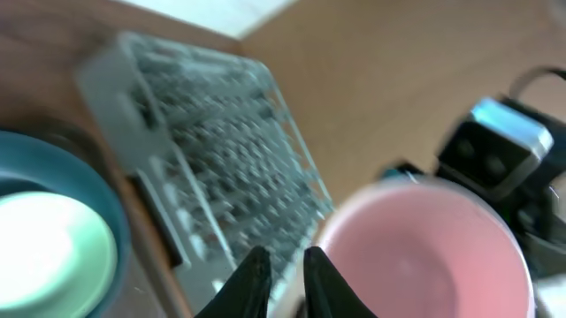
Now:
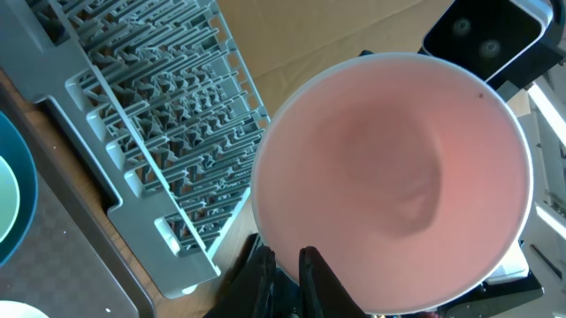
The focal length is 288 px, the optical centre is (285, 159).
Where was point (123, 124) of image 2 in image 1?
[193, 192]
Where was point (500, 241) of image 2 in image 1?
out of view
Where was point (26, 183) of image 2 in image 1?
[116, 244]
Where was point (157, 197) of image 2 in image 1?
[217, 260]
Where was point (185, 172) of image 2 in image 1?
[242, 234]
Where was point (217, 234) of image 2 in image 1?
[271, 299]
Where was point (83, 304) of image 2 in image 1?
out of view
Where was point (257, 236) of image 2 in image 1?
hidden
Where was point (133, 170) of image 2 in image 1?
[198, 233]
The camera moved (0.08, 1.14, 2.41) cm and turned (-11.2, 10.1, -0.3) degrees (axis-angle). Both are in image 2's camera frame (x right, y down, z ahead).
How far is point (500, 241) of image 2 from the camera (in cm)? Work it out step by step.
In image 1: out of view, so can't triangulate
Estimated depth ≈ 11.1 cm
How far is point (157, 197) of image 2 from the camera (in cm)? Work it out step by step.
In image 1: (217, 260)
Lens distortion: small
Without the rotation = (217, 260) rotated by (11.2, -10.1, 0.3) degrees = (165, 203)
Parallax in x = 165 - 157 = 8 px, too small to triangulate
Estimated depth ≈ 35.4 cm
